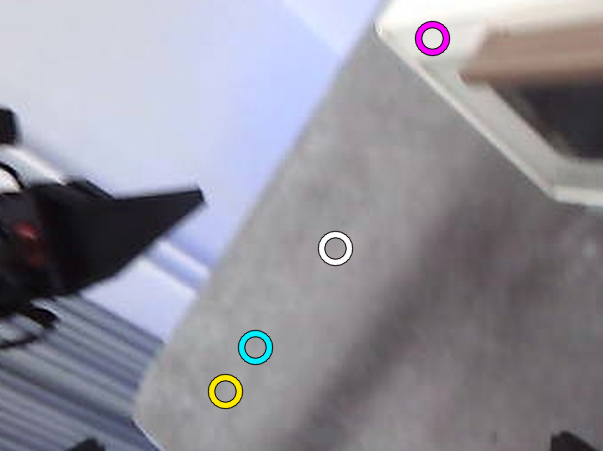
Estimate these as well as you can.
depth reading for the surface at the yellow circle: 0.761 m
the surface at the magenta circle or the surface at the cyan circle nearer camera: the surface at the magenta circle
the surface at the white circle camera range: 0.749 m
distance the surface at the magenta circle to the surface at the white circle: 0.352 m
